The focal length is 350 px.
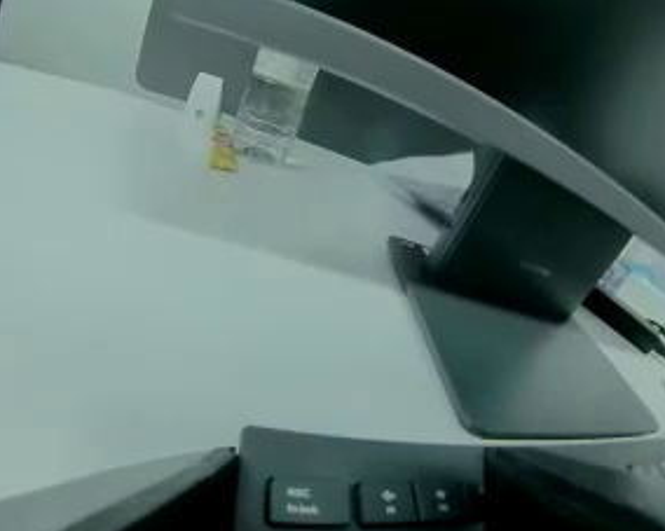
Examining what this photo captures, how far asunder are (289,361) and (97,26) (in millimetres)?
588

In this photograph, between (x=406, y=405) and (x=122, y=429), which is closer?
(x=122, y=429)

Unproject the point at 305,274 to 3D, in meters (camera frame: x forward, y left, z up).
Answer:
(0.221, 0.017, -0.006)

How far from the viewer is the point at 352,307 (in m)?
0.209

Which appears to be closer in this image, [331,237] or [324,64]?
[324,64]

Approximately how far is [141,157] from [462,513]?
1.070 ft

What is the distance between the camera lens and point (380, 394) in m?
0.157

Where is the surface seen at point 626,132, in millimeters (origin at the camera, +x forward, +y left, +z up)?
(131, -139, 66)

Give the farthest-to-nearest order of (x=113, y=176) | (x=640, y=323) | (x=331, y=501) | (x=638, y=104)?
1. (x=640, y=323)
2. (x=113, y=176)
3. (x=638, y=104)
4. (x=331, y=501)

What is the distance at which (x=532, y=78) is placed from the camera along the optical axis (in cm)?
11.8

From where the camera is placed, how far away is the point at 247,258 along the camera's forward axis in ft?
0.702

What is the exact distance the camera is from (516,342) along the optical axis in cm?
22.7

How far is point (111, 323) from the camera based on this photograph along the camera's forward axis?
139 millimetres

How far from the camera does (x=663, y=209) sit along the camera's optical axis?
0.507ft

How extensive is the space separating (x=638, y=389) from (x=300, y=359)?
32.8 centimetres

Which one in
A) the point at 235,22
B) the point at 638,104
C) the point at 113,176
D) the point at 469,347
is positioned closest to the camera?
the point at 235,22

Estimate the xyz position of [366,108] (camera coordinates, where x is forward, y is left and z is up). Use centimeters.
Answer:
(46.0, -4.3, 21.5)

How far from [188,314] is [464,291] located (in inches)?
7.83

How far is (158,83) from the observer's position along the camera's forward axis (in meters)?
0.409

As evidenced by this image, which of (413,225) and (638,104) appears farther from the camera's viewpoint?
(413,225)

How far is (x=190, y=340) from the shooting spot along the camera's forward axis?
14.8 cm

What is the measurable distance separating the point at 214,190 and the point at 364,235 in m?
0.129

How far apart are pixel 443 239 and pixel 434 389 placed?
116 mm
